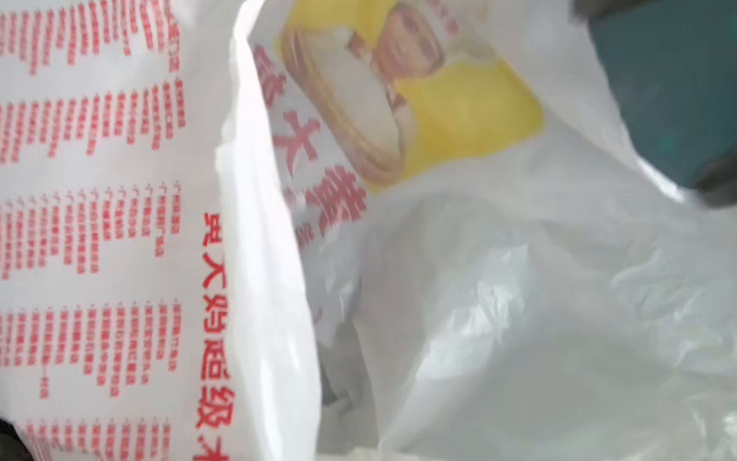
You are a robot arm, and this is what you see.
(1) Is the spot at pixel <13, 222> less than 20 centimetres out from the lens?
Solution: yes
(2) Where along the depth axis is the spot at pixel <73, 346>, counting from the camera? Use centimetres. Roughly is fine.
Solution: About 12 centimetres from the camera.
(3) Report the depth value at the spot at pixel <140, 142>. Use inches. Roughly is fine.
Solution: I'd estimate 5 inches.
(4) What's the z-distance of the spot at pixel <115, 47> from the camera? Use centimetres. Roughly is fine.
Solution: Around 12 centimetres.
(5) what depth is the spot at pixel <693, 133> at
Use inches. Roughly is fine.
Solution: Estimated at 13 inches.
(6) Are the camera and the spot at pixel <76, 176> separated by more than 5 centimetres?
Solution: yes
